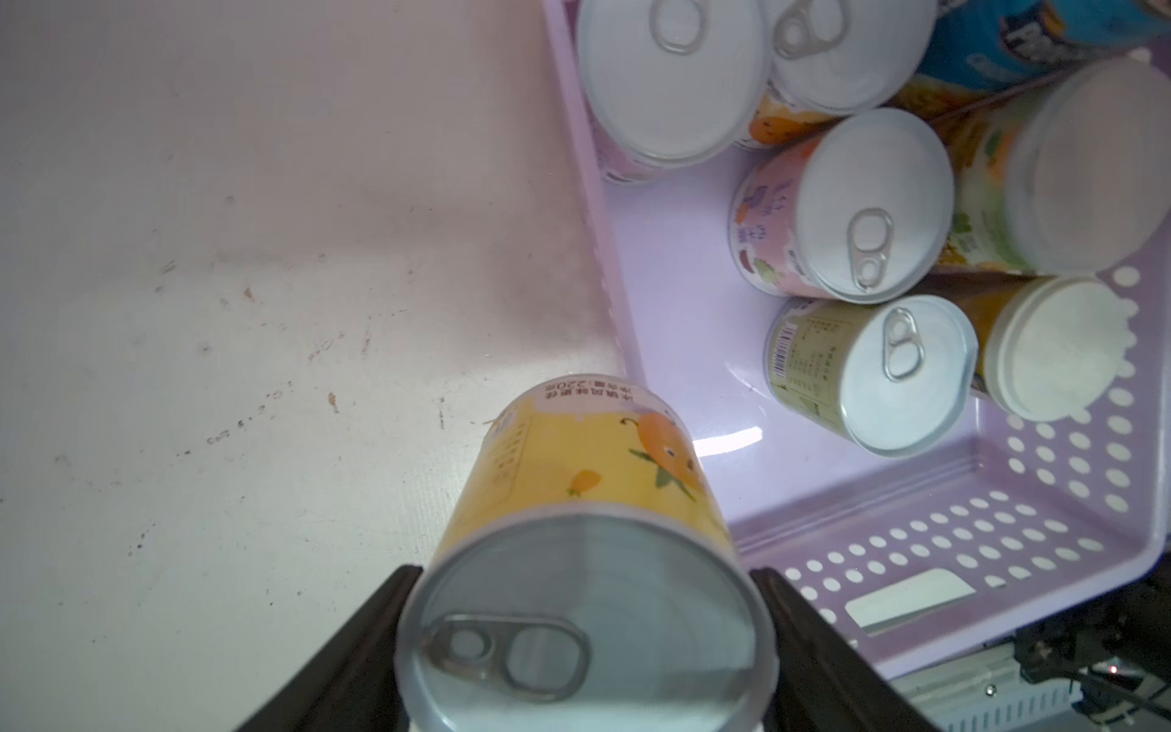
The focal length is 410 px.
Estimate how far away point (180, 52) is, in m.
0.182
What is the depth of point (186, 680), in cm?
23.6
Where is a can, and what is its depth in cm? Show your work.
Position in the image: (839, 217)
Endpoints: (807, 140), (885, 299)
Size in the image = sqrt((885 - 807)^2 + (299 - 140)^2) = 177 px
Real size: about 7.6 cm
Distance = focal length * real size / size in the image = 410 * 7.6 / 177 = 17.6 cm
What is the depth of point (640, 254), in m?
0.229
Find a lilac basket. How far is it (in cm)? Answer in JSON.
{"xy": [1031, 509], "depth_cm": 25.4}
